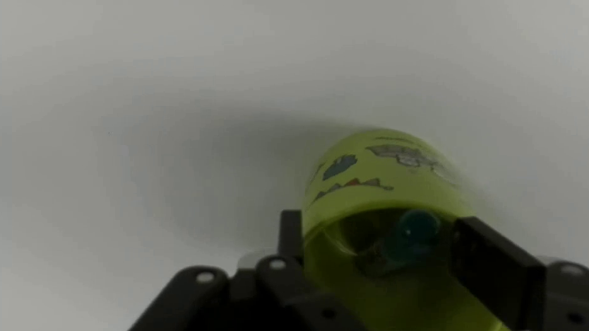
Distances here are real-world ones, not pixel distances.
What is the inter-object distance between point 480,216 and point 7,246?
0.982 ft

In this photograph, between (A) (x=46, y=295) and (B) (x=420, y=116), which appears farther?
(A) (x=46, y=295)

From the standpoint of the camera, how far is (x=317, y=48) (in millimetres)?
235

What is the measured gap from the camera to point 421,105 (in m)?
0.239

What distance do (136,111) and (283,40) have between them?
0.092m

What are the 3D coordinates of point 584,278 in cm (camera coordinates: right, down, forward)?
(7.3, 2.8, 11.5)

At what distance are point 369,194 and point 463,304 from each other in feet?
0.218

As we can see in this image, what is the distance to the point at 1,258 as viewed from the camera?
12.24 inches

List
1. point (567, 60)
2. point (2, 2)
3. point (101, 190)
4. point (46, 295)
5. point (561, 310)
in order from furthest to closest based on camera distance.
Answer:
point (46, 295) → point (101, 190) → point (2, 2) → point (567, 60) → point (561, 310)

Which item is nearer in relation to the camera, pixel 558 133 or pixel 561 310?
pixel 561 310

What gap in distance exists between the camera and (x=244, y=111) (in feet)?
0.826

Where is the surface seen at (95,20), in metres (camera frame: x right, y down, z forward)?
(-0.103, -0.075, 0.245)

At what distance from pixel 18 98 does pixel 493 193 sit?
27.1 centimetres

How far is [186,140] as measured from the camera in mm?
262

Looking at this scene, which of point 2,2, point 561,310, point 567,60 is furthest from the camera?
point 2,2

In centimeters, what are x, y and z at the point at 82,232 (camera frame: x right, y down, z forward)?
(-13.5, 4.3, 29.5)

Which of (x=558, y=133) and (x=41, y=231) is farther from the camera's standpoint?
(x=41, y=231)

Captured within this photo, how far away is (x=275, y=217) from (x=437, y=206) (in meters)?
0.132

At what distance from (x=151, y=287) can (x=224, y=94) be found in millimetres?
142

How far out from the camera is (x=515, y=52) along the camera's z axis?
0.224m

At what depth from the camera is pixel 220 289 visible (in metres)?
0.112

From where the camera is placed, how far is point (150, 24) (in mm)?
241

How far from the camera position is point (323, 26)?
0.231 meters
